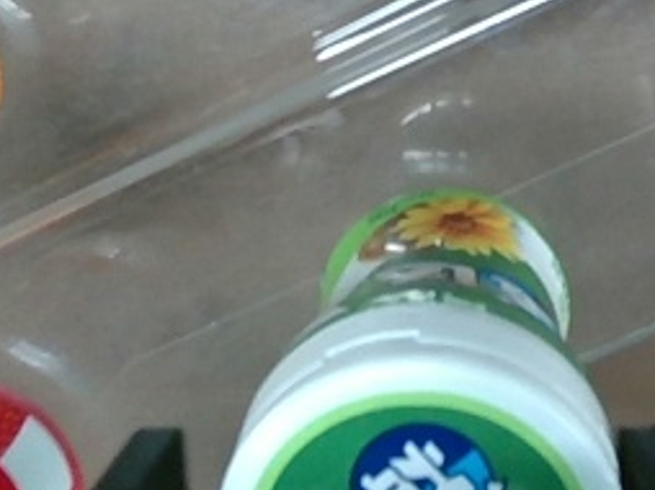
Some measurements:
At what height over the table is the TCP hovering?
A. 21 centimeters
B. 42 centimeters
A
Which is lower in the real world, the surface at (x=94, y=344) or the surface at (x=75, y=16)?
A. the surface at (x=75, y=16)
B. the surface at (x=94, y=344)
A
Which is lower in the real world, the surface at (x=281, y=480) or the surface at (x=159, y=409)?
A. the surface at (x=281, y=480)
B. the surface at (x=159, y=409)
B
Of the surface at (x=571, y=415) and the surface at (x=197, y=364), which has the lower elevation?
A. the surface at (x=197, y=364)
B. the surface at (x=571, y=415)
A
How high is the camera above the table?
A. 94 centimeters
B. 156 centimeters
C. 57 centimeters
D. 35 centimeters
D
